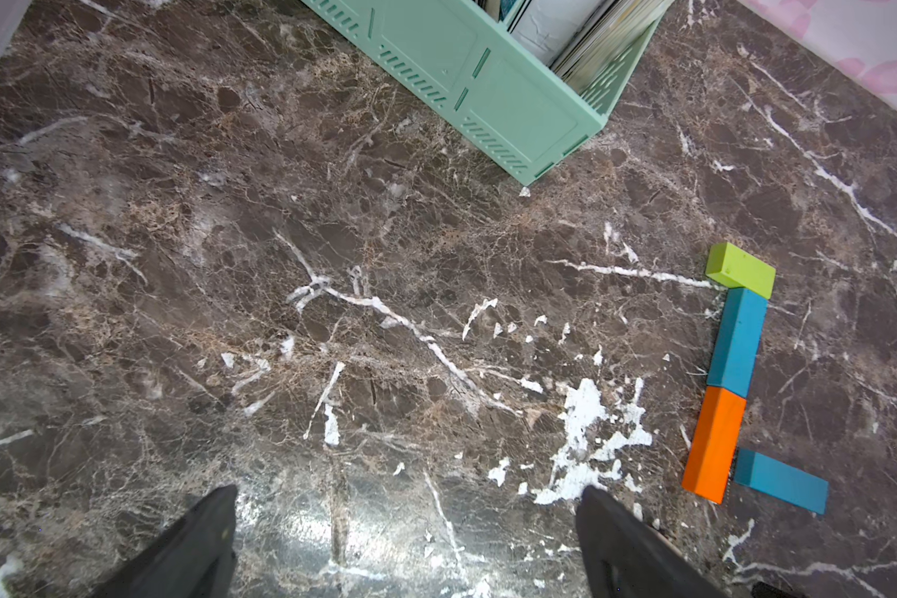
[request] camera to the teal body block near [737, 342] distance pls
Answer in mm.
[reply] Its depth is about 318mm.
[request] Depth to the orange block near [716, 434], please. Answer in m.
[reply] Looks like 0.305m.
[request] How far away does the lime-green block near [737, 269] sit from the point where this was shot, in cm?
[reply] Close to 32.4cm.
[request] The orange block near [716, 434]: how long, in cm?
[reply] Approximately 8.8cm.
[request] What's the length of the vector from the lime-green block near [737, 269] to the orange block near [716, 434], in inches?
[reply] It comes to 5.5in.
